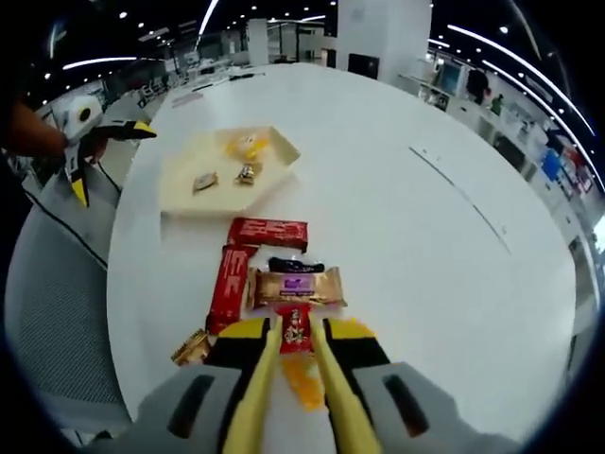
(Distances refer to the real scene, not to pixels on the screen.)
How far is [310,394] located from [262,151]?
0.308 metres

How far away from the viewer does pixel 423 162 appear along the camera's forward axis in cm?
31.3

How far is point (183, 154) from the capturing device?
27.8 cm

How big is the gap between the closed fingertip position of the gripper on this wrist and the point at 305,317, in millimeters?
8

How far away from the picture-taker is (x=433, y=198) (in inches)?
9.98

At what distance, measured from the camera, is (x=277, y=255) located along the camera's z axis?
19.8 centimetres

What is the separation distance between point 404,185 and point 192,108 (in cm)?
71.8

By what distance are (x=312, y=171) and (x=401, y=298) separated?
8.12 inches

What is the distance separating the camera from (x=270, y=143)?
29.7cm

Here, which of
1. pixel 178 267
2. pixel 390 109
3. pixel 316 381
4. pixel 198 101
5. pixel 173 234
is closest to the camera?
pixel 316 381

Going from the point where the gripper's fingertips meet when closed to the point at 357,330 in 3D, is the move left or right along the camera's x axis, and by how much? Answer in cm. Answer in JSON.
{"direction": "right", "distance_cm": 1.7}

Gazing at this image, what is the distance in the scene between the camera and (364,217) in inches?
9.05

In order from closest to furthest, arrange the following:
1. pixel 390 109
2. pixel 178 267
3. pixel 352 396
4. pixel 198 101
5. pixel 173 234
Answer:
pixel 352 396, pixel 178 267, pixel 173 234, pixel 390 109, pixel 198 101

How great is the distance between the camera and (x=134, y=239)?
211 mm

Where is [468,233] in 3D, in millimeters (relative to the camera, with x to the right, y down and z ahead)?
(252, 2, 214)

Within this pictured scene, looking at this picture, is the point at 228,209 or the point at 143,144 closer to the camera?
the point at 228,209

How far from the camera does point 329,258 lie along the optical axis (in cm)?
19.8

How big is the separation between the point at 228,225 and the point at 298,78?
0.919m

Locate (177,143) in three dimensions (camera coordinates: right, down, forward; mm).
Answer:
(-283, -206, 368)

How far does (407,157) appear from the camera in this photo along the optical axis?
0.319 meters

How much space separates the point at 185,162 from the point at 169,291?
8.60 inches

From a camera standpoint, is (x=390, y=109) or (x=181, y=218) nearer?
(x=181, y=218)

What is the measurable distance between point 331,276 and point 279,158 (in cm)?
19.5

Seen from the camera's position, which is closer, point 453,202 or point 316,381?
point 316,381

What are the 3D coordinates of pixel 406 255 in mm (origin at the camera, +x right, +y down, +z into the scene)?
(121, 27, 197)

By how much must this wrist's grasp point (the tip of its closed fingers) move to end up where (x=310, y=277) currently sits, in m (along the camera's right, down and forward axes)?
(-0.001, -0.017, 0.035)

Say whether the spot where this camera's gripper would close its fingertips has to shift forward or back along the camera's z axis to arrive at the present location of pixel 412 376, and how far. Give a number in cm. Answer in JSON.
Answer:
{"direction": "back", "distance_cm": 8.2}
